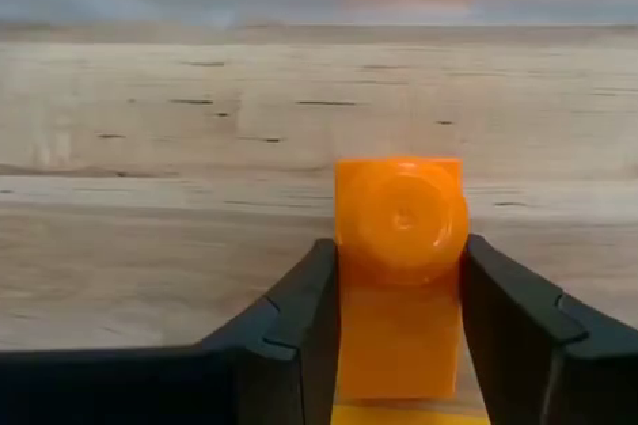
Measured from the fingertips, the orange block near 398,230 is 14 millimetres away.
